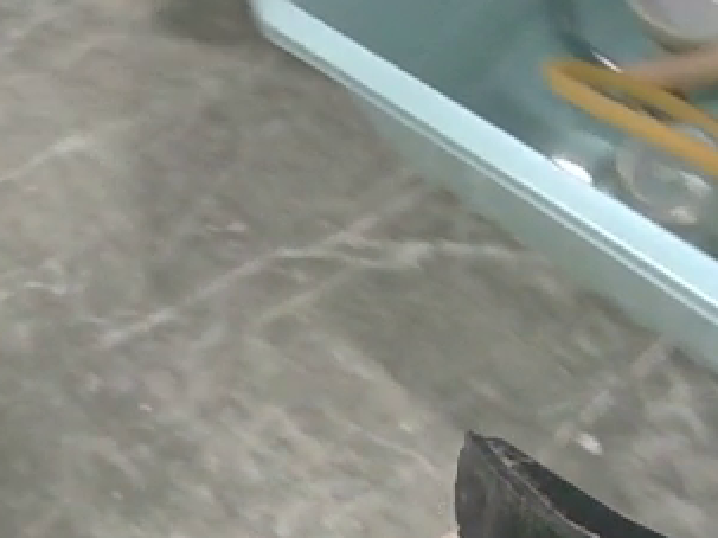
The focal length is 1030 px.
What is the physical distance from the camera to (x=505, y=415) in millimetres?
440

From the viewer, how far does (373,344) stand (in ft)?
1.550

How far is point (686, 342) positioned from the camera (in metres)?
0.418

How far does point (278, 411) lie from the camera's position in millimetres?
472

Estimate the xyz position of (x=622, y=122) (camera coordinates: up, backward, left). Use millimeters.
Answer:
(50, -370, -89)

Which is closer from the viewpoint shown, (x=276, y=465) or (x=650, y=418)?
(x=650, y=418)

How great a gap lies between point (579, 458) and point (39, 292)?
0.296 m

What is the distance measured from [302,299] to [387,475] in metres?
0.098

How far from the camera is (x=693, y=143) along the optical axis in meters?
0.358

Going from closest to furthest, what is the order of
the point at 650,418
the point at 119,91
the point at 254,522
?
the point at 650,418 < the point at 254,522 < the point at 119,91

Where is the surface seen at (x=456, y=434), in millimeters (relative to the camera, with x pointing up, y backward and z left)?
(-71, -442, -40)

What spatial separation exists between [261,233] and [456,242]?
0.100 m

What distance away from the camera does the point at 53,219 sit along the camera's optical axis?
22.18 inches

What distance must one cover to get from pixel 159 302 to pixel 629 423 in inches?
9.20

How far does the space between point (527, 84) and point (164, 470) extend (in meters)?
0.250

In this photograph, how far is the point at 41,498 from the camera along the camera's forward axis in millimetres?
490

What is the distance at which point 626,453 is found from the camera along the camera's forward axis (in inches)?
16.50

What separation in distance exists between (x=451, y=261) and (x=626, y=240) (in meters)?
0.181

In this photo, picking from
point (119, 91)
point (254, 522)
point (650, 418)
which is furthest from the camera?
point (119, 91)

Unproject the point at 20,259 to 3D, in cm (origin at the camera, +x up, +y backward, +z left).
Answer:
(0.5, -55.9, 19.0)

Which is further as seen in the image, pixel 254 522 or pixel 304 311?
pixel 304 311

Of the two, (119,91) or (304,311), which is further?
(119,91)

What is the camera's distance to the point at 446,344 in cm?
46.2
